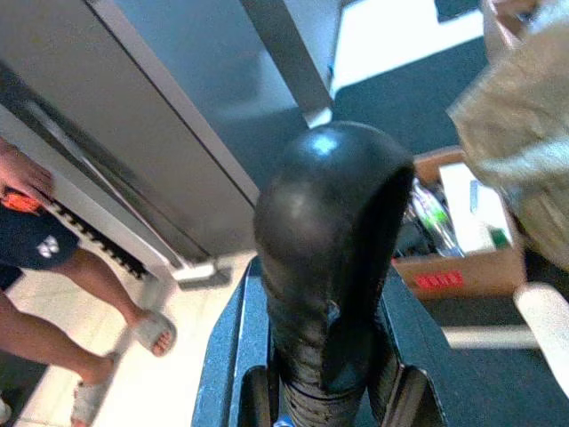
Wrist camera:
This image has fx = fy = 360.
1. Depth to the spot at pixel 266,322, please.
0.072m
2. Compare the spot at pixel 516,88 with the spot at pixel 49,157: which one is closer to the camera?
the spot at pixel 516,88
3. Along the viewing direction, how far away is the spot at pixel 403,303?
0.075m
